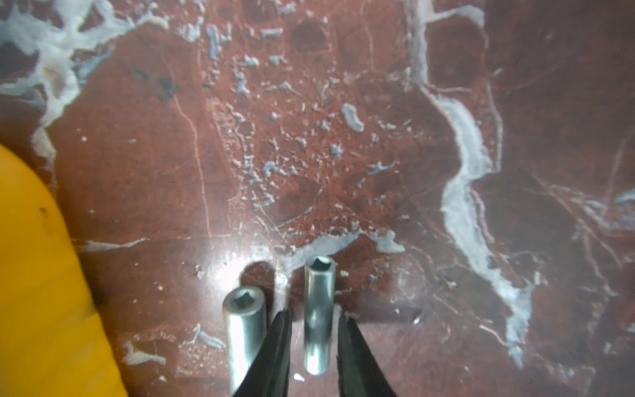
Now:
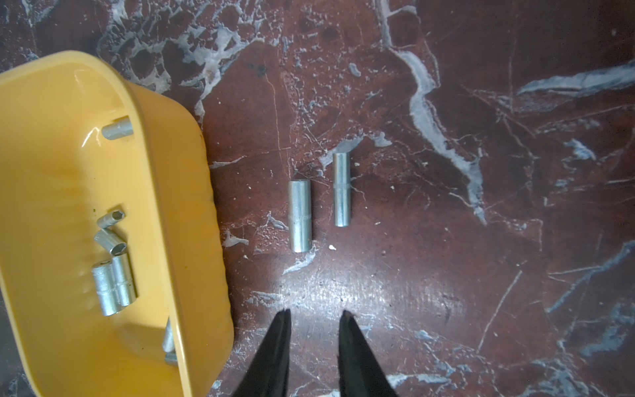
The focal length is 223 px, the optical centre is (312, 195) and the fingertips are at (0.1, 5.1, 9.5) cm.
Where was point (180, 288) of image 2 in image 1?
out of view
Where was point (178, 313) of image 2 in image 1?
out of view
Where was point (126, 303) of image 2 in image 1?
out of view
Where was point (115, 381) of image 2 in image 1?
out of view
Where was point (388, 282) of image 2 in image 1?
out of view
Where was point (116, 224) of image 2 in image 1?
out of view
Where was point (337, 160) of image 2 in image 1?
[314, 280]
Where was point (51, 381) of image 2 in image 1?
out of view
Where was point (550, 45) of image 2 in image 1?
out of view
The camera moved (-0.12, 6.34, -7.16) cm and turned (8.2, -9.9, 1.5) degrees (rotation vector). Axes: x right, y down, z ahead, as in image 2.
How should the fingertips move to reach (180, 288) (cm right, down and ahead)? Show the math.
Match in image 1: out of view, so can't triangulate
Depth ~ 13.3 cm
Right of the camera ~ -7.9 cm
Down from the camera ~ 5.2 cm
Offset = (right, down, depth) - fingertips = (-7.9, 5.2, 13.3) - (0.1, 5.1, 9.5) = (-8.0, 0.1, 3.8) cm
Is that point where the fingertips would close? no
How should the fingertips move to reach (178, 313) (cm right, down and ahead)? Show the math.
Match in image 1: out of view, so can't triangulate
Depth ~ 12.9 cm
Right of the camera ~ -7.8 cm
Down from the camera ~ 6.4 cm
Offset = (right, down, depth) - fingertips = (-7.8, 6.4, 12.9) - (0.1, 5.1, 9.5) = (-7.9, 1.3, 3.4) cm
Is that point where the fingertips would close? no
